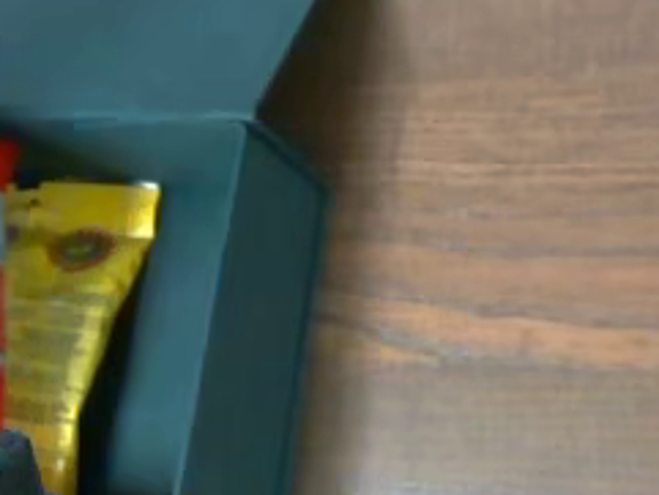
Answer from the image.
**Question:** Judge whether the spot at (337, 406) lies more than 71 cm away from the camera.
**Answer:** no

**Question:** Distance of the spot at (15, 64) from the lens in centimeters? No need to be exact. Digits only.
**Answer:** 41

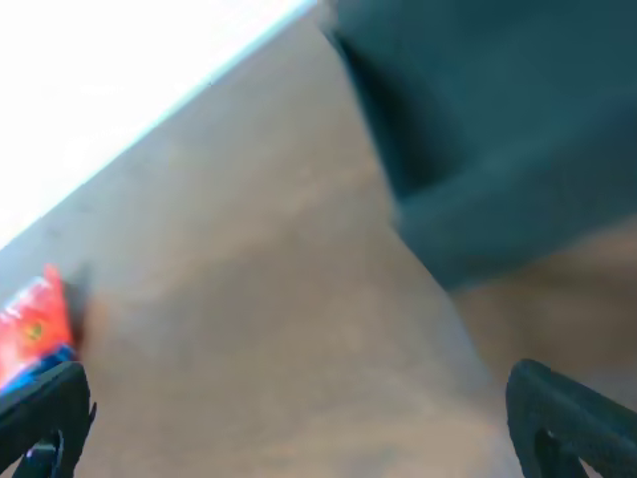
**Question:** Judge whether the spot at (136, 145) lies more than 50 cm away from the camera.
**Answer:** yes

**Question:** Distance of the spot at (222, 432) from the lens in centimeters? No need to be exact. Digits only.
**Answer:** 28

